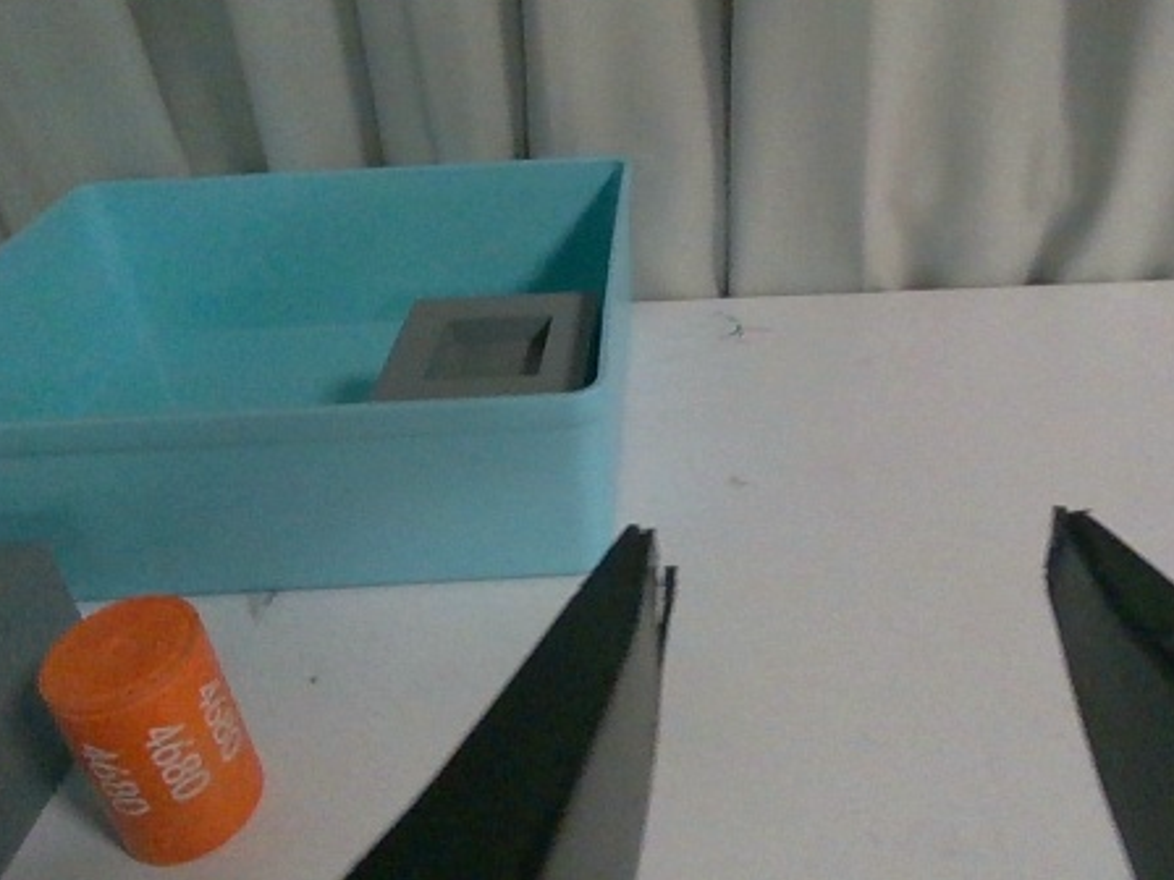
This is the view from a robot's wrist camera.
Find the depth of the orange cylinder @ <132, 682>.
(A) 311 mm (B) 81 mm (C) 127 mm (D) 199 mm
A
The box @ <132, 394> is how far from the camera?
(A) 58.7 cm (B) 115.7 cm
A
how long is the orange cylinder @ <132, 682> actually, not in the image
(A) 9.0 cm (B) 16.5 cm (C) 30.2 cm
A
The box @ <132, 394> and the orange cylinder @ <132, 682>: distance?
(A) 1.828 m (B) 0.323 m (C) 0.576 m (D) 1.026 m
B
